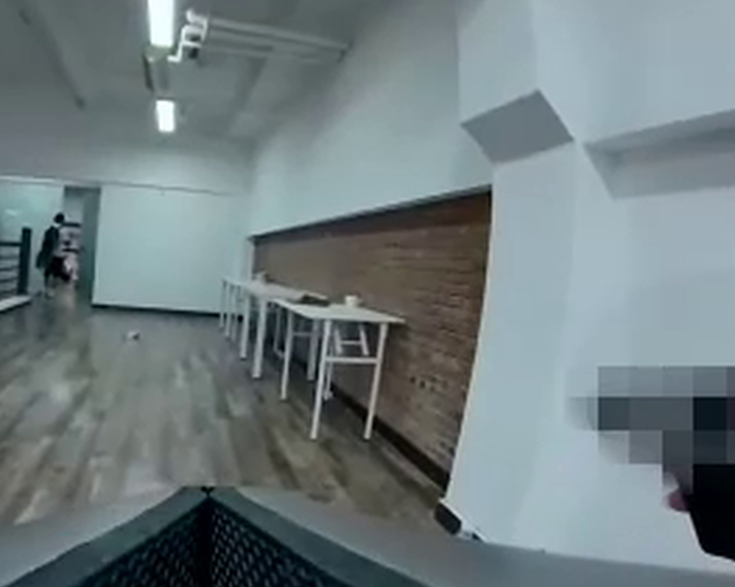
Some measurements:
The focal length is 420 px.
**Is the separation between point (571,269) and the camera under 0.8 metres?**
No.

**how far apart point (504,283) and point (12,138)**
5.6 metres.

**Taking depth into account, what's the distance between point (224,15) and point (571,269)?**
3.3 metres.

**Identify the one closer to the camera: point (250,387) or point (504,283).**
Point (504,283).

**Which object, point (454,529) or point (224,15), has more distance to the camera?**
Point (224,15).

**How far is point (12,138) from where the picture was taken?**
3.8 metres.

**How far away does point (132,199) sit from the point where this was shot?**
4.9 metres.

